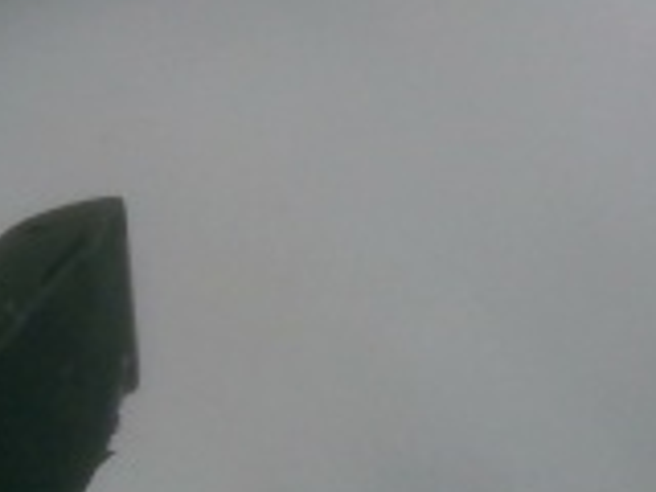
[request] What's the depth to the spot at (416, 182)?
A) 53.3 cm
B) 26.9 cm
C) 105.7 cm
D) 209.3 cm
[reply] B) 26.9 cm
[request] Depth to the spot at (157, 75), please.
A) 30.9 cm
B) 14.7 cm
C) 3.3 cm
D) 7.0 cm
[reply] A) 30.9 cm
[request] How far is it from the spot at (416, 182) over to the spot at (629, 170)?
A) 6.7 cm
B) 12.1 cm
[reply] A) 6.7 cm
